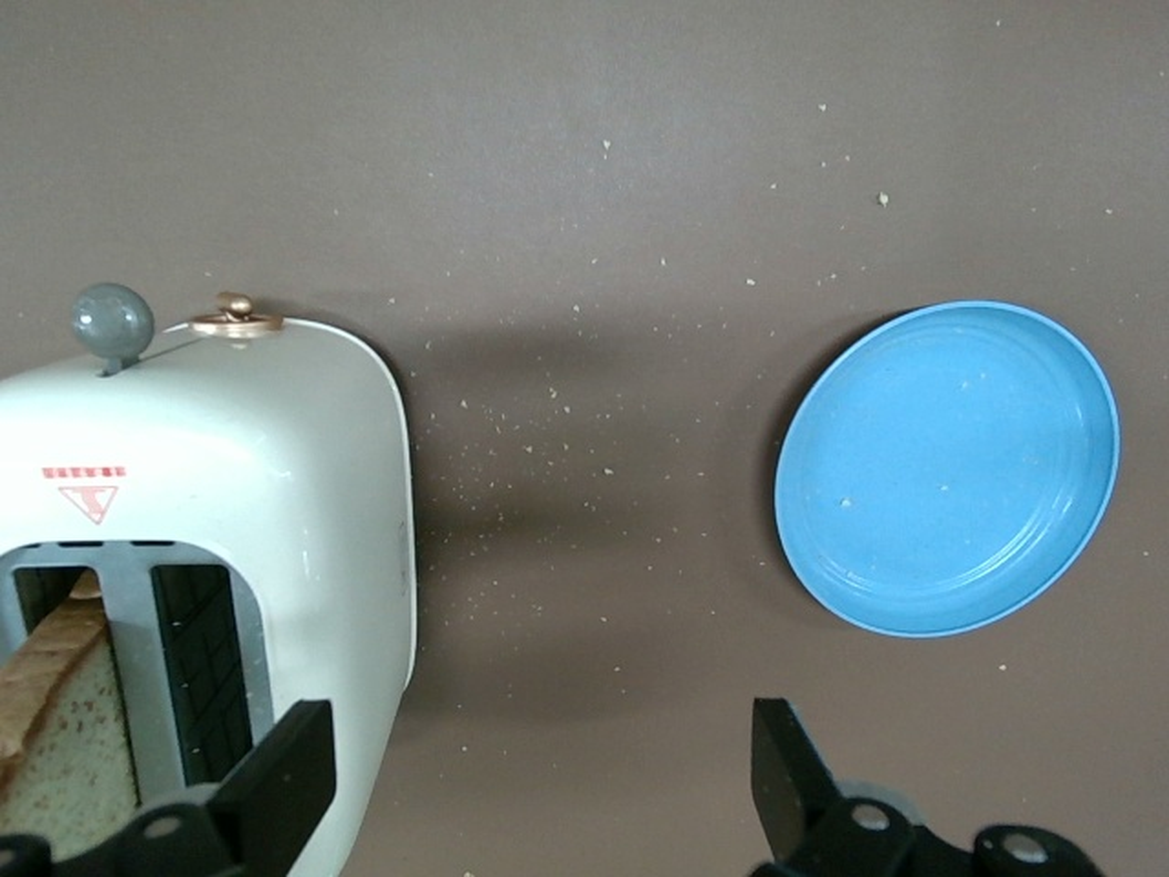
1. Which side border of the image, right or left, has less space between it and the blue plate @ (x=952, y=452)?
right
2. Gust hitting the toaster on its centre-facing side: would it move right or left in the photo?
left
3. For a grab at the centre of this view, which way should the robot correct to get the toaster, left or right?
left
